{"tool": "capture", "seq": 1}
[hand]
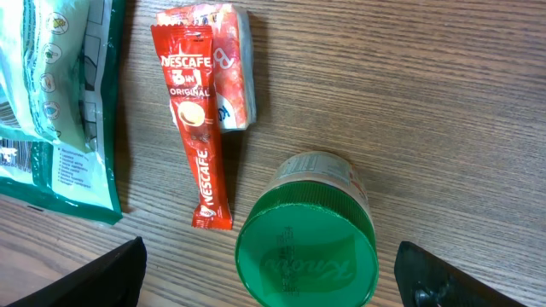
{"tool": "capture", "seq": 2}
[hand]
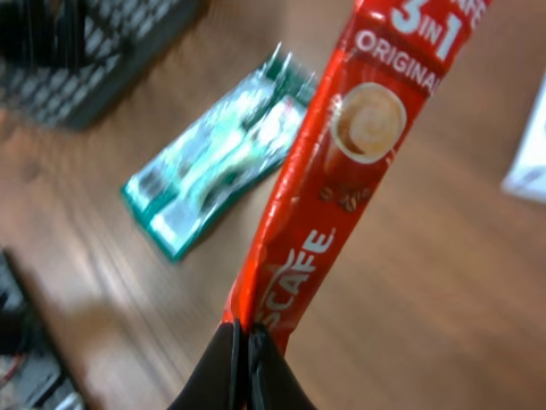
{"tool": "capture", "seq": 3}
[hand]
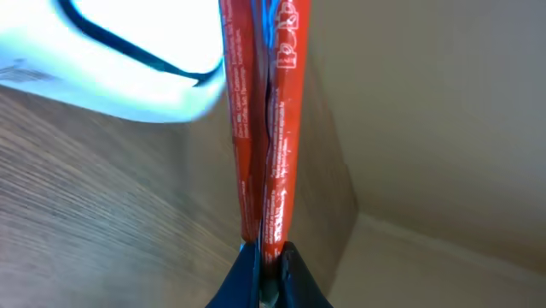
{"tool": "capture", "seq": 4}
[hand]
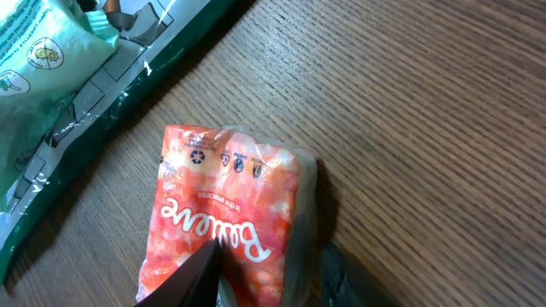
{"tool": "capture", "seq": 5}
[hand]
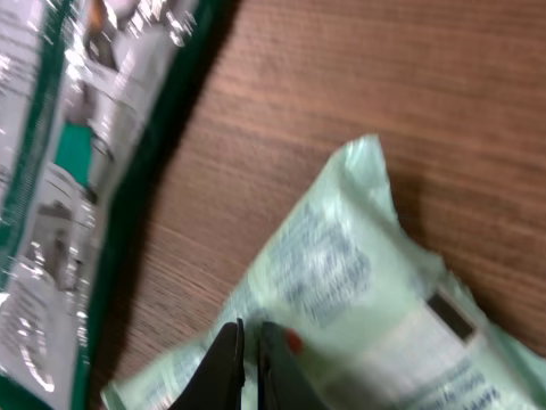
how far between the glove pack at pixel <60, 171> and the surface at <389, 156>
13.3cm.
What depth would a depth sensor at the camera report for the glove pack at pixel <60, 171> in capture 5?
15.3cm.
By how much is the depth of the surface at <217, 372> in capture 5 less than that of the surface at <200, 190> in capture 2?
37.3cm.
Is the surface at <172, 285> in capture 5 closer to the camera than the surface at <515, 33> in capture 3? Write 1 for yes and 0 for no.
1
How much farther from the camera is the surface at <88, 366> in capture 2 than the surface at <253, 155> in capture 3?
37.4cm.
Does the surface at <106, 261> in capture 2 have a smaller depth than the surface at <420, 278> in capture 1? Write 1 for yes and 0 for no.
0
